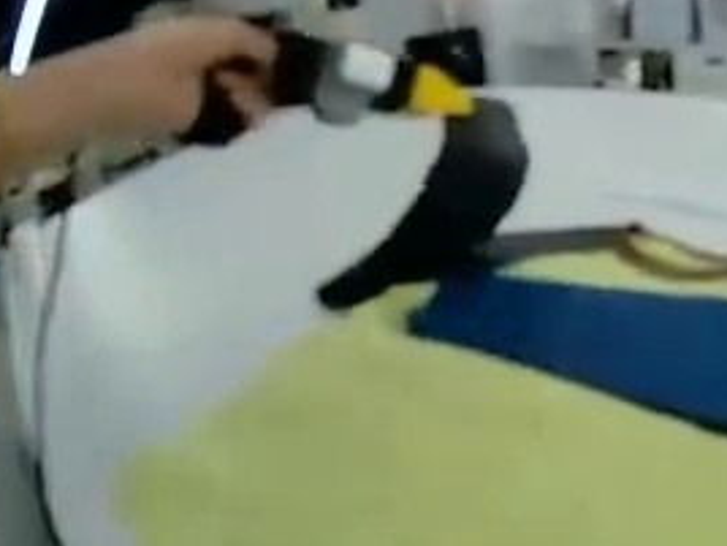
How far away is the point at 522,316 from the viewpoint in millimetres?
373

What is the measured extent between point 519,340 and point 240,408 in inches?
7.59

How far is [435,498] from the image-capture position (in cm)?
25.7

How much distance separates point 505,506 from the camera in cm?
23.9

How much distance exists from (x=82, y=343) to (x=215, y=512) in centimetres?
38.0

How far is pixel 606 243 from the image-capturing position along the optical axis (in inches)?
17.45

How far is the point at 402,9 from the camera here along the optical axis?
3.07 metres

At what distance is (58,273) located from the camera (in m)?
0.93

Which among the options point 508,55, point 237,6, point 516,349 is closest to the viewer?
point 237,6

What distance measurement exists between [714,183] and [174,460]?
58.7cm

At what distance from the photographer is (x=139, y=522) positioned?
0.30 m

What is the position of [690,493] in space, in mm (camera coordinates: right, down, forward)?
(142, 97, 208)

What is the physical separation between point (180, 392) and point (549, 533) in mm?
306

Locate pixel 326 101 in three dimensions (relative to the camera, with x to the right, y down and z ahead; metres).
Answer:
(-0.025, -0.096, 0.316)

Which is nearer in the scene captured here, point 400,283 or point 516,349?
point 516,349

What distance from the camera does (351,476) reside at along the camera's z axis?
28.8 centimetres

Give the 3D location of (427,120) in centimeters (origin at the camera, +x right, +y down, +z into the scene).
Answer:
(11.8, -31.7, 116.2)

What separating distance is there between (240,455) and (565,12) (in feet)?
9.09

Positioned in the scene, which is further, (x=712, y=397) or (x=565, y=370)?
(x=565, y=370)

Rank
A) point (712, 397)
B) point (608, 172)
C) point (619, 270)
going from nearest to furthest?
1. point (712, 397)
2. point (619, 270)
3. point (608, 172)

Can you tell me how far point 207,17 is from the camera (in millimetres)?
286

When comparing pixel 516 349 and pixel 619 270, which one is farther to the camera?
pixel 619 270
